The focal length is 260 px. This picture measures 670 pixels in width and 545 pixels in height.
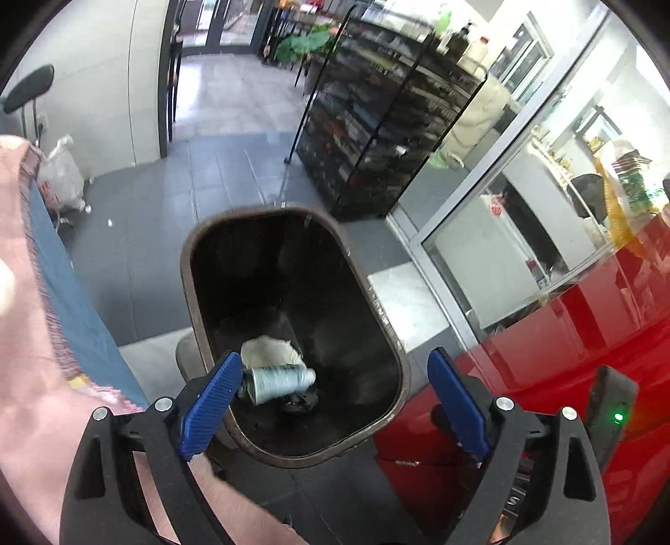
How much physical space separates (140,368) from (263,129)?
168.7cm

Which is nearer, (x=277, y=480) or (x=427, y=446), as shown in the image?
(x=427, y=446)

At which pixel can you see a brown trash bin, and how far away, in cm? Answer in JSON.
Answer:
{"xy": [379, 310], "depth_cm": 31.0}

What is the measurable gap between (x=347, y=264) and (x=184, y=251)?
0.203m

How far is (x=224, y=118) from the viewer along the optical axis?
1507mm

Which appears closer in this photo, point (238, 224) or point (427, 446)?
point (238, 224)

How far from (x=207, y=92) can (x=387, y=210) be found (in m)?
2.072

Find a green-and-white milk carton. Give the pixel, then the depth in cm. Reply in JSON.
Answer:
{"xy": [278, 382], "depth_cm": 38.5}

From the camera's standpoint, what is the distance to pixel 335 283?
37.0 centimetres

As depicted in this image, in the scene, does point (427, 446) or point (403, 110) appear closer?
point (427, 446)

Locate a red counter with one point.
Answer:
(565, 356)

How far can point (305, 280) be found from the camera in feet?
1.470

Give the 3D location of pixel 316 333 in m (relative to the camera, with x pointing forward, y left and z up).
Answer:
(0.485, 0.039, -0.100)

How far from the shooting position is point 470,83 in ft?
1.980

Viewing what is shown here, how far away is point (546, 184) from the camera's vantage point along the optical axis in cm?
62.6

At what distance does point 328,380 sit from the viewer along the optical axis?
460 mm

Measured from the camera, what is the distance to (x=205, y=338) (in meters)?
0.219

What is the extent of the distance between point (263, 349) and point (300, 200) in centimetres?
80.3

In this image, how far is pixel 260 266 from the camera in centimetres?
41.8

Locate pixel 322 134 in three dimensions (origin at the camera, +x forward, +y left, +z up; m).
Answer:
(0.963, 0.059, 0.622)
